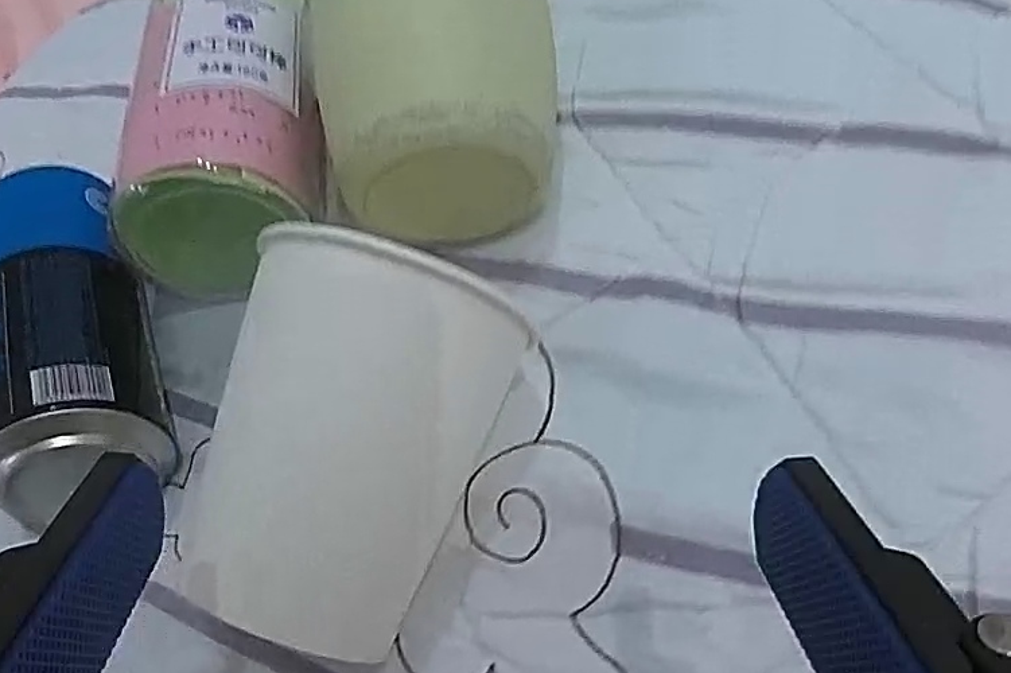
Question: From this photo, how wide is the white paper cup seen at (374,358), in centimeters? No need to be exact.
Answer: Roughly 6 centimeters

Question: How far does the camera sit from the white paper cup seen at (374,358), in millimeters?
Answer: Roughly 168 millimeters

